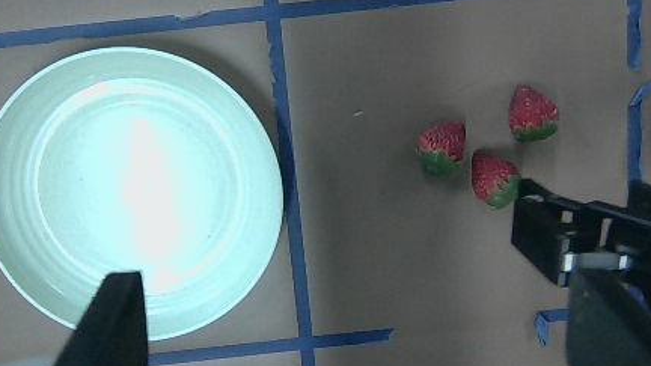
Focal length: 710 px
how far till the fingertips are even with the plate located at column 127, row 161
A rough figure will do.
Around 302 millimeters
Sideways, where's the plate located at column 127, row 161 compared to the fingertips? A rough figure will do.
136 millimeters to the left
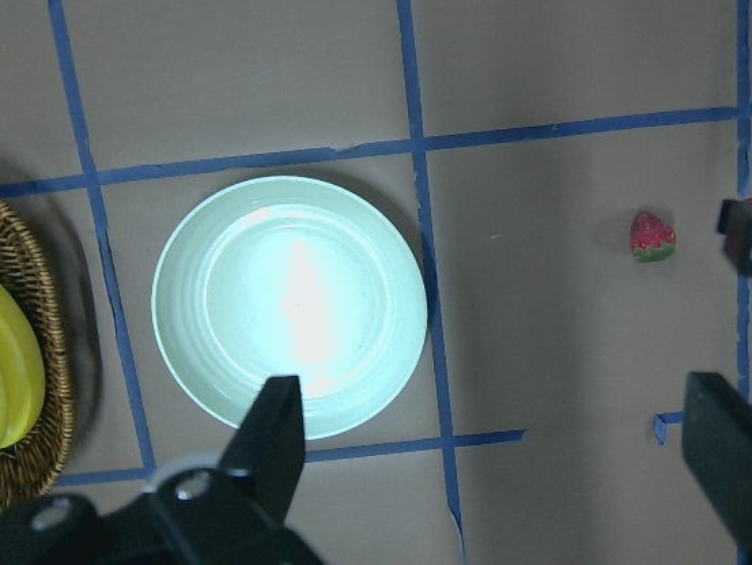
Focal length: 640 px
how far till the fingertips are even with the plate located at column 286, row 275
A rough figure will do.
Around 303 millimeters
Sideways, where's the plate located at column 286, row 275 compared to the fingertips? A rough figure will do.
136 millimeters to the left
